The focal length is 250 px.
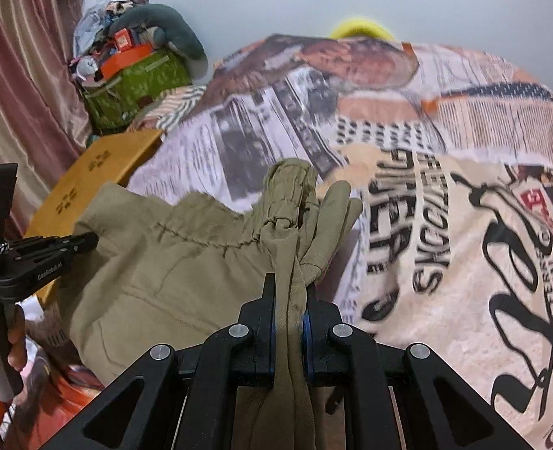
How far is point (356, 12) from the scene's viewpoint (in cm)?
75.4

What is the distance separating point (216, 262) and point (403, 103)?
31.0cm

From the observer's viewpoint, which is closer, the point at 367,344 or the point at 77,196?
the point at 367,344

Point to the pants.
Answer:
[179,261]

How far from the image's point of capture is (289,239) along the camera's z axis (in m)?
0.129

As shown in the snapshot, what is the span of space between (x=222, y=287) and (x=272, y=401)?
0.089m

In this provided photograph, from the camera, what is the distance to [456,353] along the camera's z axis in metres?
0.094

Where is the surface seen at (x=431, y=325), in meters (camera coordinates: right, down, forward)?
(0.085, 0.056, 0.111)

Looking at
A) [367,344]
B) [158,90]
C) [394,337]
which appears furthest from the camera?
[158,90]

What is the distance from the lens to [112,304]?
6.75 inches

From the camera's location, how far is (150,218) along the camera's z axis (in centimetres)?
23.5

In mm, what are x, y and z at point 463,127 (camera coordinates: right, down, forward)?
(236, -124, 235)

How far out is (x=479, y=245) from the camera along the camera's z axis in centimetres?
12.3

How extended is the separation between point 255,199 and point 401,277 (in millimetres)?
211

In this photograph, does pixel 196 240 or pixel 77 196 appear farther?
pixel 77 196

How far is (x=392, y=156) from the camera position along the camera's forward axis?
257 millimetres

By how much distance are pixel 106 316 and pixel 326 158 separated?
0.939 ft

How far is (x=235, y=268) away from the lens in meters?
0.168
